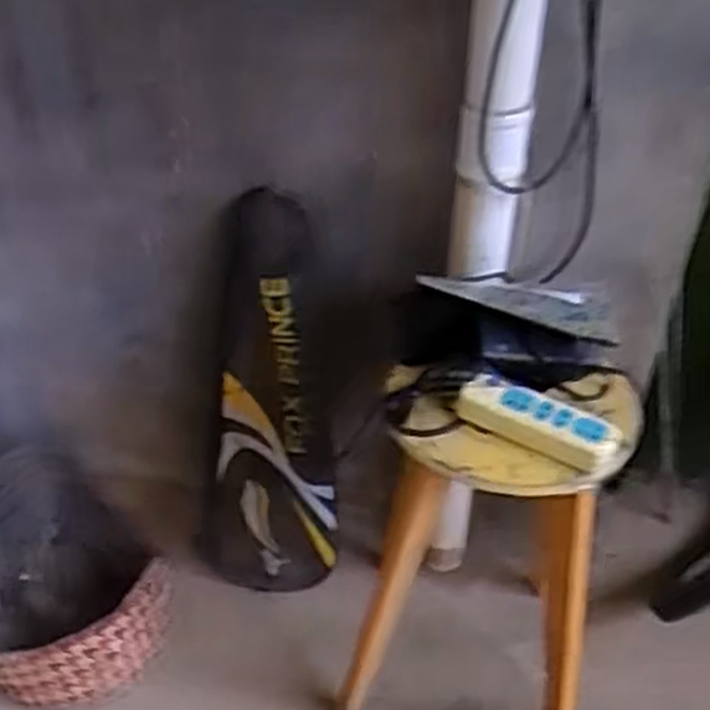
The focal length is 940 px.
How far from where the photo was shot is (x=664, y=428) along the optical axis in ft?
4.748

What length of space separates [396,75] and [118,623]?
0.834 m

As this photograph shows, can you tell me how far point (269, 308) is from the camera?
135.1 cm

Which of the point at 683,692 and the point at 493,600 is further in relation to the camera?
the point at 493,600

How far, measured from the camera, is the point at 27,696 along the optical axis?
130.4 centimetres

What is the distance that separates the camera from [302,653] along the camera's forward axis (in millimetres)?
1448

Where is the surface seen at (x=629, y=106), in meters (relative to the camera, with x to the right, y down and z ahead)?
(0.288, -0.256, 1.095)

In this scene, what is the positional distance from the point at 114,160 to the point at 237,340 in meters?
0.307

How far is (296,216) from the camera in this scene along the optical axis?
127.9 cm

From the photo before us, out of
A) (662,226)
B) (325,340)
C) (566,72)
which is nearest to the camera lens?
(566,72)

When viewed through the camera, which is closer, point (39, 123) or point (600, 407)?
point (600, 407)

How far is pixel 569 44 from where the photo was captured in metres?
1.057

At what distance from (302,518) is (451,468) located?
491 millimetres

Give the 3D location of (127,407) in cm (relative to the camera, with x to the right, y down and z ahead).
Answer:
(-37.9, 8.9, 153.9)

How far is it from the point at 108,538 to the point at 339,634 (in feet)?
1.435

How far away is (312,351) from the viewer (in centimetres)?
135.0

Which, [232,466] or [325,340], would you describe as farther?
[232,466]

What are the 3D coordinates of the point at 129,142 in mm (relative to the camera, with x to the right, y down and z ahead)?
(-315, -288, 1341)

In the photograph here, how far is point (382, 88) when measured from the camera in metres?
1.165

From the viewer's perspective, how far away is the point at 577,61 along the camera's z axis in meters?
1.069

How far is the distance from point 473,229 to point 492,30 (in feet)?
0.897

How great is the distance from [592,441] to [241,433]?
0.594 meters

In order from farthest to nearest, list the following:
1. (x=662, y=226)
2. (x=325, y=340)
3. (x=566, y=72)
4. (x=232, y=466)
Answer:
(x=232, y=466) → (x=325, y=340) → (x=662, y=226) → (x=566, y=72)
